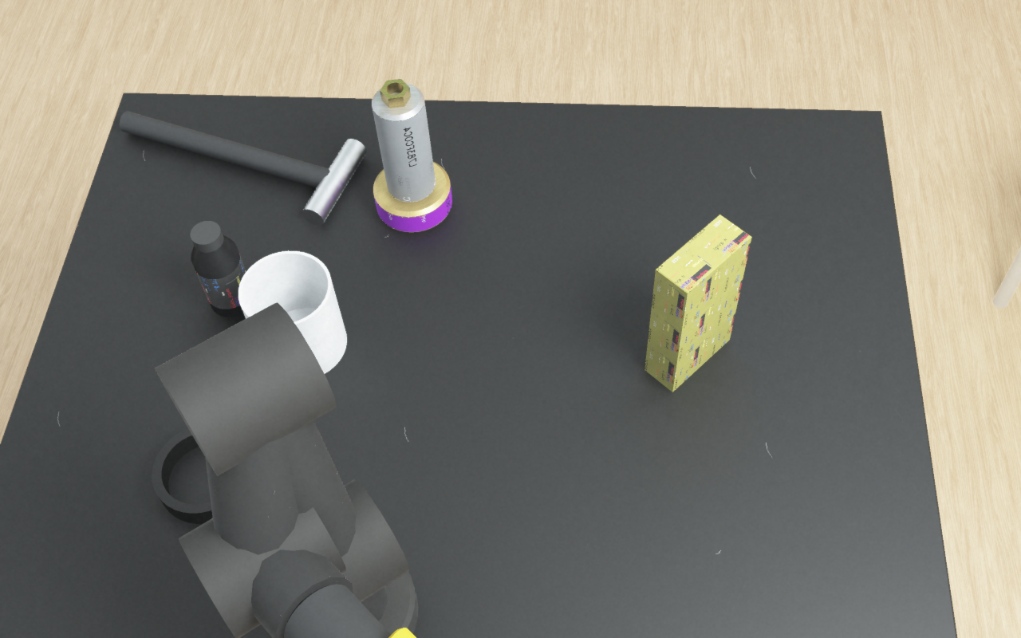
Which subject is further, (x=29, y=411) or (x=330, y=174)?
(x=330, y=174)

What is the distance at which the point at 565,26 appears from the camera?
2692 millimetres

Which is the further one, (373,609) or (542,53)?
(542,53)

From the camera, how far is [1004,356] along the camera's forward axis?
7.085 feet

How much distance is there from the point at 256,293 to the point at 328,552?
1.272 feet

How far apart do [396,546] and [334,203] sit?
0.507 metres

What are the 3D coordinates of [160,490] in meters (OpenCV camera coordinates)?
(-0.329, 0.161, 1.105)

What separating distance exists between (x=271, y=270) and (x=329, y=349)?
9.8cm

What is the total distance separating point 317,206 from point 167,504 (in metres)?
0.370

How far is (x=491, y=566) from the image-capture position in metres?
1.076

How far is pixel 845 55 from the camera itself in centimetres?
260.7

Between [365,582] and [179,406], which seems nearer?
[179,406]

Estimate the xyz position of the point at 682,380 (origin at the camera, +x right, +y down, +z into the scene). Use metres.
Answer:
(0.171, 0.062, 1.171)

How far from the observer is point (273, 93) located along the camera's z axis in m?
2.608

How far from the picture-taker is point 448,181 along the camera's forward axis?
1294 millimetres

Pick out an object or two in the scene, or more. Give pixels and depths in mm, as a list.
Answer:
- bottle (218, 268): 1176 mm
- hammer (259, 160): 1335 mm

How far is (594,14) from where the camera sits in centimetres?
271.1

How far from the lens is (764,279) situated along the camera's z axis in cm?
124.4
